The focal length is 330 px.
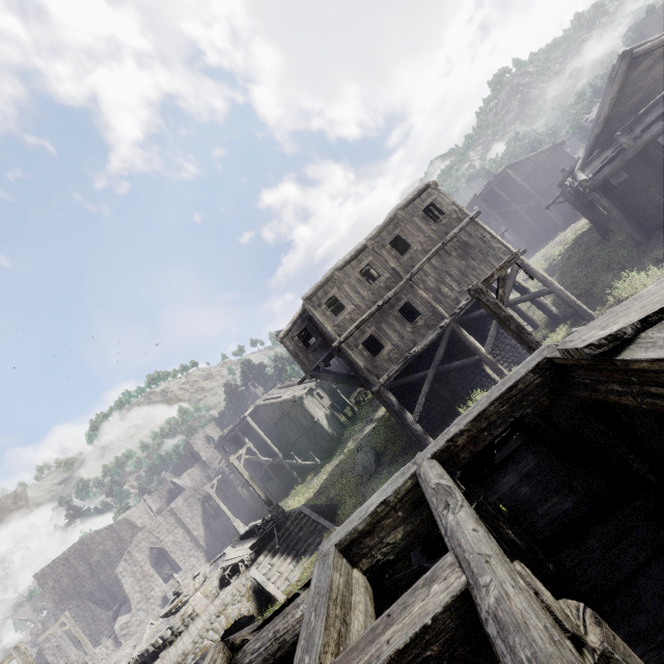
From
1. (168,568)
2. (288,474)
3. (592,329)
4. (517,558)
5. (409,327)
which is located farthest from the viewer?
(168,568)

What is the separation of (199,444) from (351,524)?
2649 inches

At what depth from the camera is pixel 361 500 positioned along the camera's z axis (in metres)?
16.8

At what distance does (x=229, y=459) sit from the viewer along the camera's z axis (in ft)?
61.6

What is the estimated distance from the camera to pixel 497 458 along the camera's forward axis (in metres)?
9.50

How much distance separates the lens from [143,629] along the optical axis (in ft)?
65.0

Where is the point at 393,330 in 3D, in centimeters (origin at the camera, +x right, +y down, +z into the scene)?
(301, -8, 1617)

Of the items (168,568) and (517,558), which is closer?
(517,558)

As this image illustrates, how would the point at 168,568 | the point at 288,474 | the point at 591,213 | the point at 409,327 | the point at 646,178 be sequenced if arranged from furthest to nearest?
the point at 168,568
the point at 288,474
the point at 591,213
the point at 646,178
the point at 409,327

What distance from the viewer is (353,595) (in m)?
4.36

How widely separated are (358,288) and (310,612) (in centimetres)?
1395

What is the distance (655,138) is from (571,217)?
31.1m

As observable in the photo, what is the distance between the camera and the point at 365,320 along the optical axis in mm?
16250

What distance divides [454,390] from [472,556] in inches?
634

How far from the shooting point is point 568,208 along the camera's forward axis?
42.2 meters

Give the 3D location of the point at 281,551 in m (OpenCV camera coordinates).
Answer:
(-2.49, 10.85, 16.42)

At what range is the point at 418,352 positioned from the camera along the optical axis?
15828mm

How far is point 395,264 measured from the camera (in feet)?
54.4

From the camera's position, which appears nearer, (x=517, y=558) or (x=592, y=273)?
(x=517, y=558)

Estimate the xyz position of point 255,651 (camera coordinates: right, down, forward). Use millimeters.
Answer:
(-1149, 4808, 5004)

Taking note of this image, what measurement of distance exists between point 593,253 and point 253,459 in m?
35.9

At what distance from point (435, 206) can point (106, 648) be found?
45.3 metres

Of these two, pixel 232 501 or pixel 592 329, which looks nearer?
pixel 592 329
